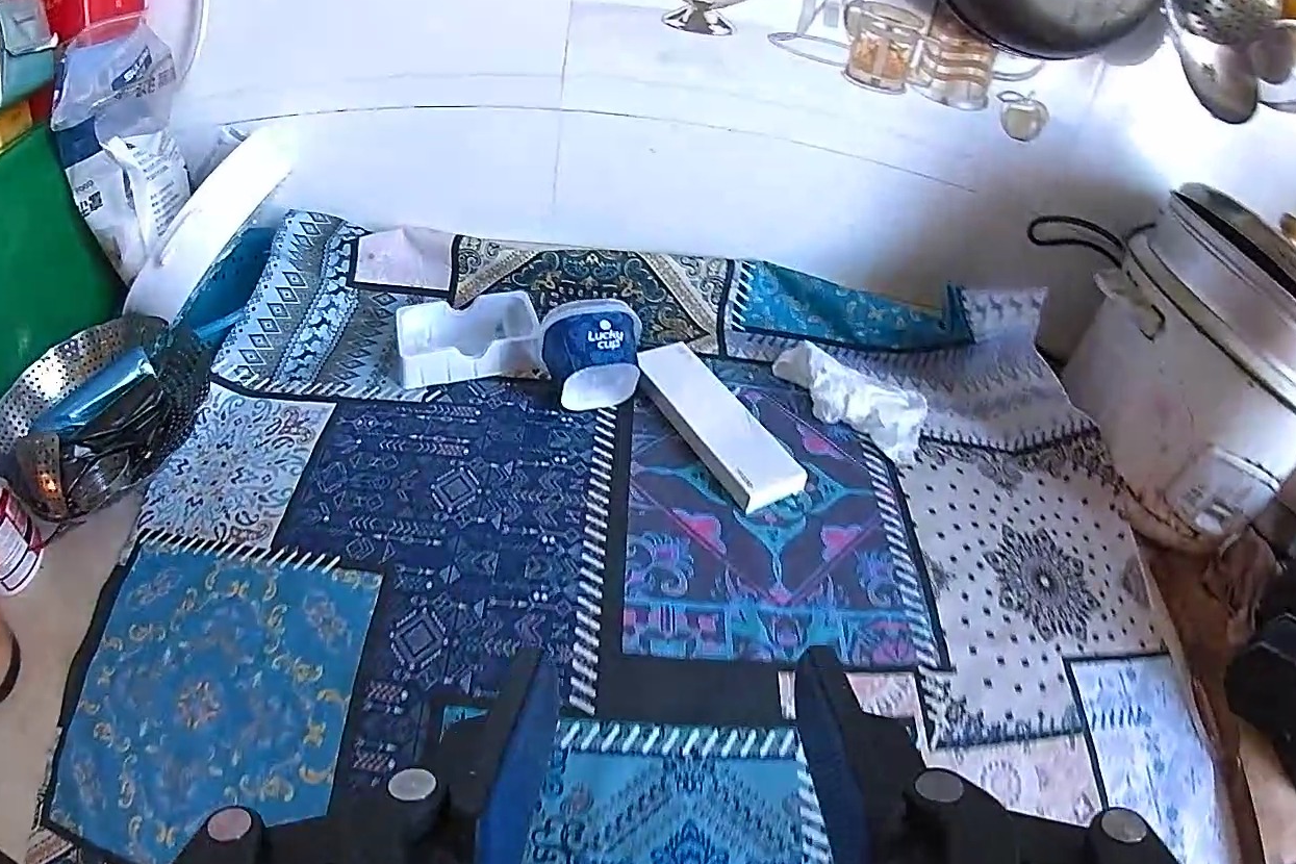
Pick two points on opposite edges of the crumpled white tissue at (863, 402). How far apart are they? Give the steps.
Physical size ≈ 13.2 cm
Edges: (780, 354), (920, 435)
Size in pixels = √((920 − 780)² + (435 − 354)²) = 162 px
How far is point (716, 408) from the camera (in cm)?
45.1
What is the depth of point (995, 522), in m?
0.45
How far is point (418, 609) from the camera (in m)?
0.33
